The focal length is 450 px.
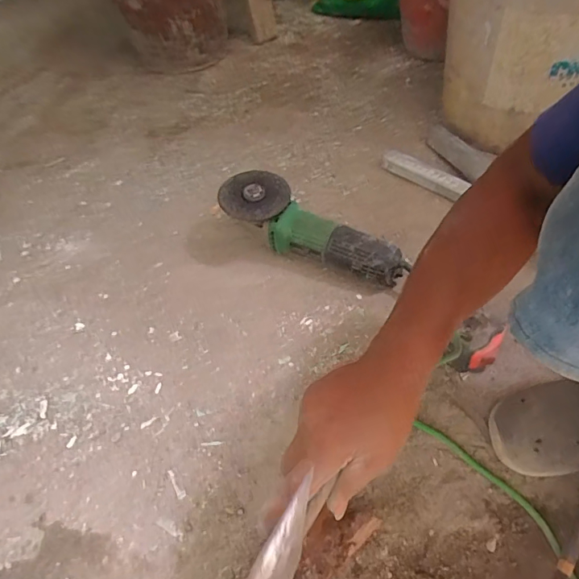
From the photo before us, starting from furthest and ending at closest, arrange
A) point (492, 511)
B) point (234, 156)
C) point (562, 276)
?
point (234, 156) → point (492, 511) → point (562, 276)

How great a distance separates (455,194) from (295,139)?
12.18 inches

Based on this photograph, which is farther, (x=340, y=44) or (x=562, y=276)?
(x=340, y=44)

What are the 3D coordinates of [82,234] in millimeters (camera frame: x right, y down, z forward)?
(-310, -80, 753)

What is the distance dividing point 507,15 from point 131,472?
75.4 centimetres

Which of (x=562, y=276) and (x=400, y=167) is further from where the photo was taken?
(x=400, y=167)

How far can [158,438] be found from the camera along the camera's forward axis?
0.519 metres

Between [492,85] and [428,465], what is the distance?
582mm

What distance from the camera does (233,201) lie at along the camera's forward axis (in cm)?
63.9

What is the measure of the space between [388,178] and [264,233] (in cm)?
24.9

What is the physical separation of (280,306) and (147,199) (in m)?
0.327

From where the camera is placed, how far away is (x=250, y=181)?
0.657 m

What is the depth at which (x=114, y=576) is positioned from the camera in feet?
1.426

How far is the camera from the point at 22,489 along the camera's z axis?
50.1 cm

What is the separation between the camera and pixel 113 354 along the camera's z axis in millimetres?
603

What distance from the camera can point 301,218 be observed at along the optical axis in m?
0.636

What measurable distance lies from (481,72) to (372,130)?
0.716ft

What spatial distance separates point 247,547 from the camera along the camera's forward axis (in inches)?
17.15

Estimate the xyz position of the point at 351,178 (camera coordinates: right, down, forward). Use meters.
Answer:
(0.112, -0.189, 0.785)

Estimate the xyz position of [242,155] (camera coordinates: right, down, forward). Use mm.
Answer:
(-75, -233, 838)

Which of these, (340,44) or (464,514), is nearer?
(464,514)

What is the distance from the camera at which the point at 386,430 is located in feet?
1.053

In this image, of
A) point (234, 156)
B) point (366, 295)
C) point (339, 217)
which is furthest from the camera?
point (234, 156)
